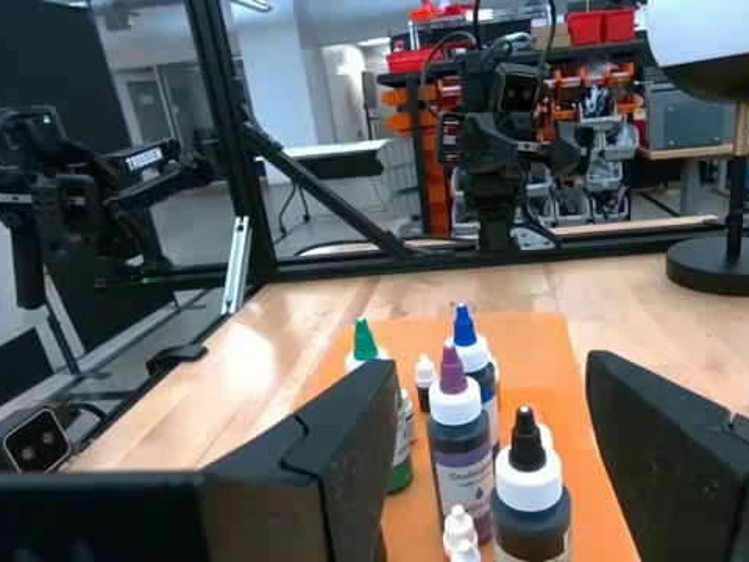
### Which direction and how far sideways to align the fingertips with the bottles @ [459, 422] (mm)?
Left by 4 millimetres.

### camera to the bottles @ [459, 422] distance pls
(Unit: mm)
About 259 millimetres.

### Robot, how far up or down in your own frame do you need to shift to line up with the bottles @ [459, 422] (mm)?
Down by 103 millimetres.

